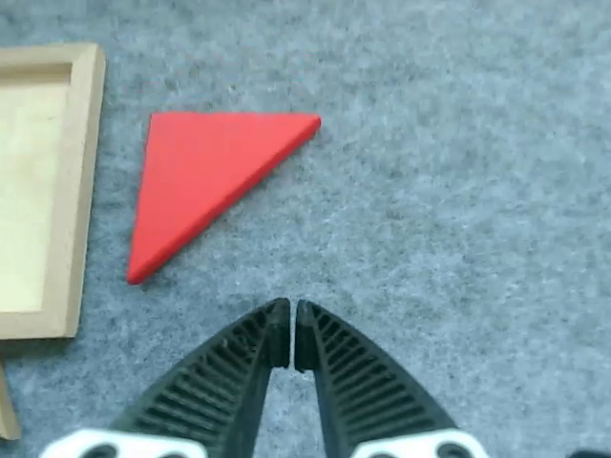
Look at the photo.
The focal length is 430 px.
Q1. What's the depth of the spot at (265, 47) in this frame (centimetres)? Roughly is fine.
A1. 19

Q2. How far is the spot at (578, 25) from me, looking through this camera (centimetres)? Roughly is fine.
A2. 19

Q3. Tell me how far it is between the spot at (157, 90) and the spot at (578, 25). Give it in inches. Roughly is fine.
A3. 7

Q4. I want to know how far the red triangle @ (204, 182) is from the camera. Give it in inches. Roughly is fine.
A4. 7

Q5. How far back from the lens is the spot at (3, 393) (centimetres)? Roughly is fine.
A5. 15

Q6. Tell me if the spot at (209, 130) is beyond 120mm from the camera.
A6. Yes

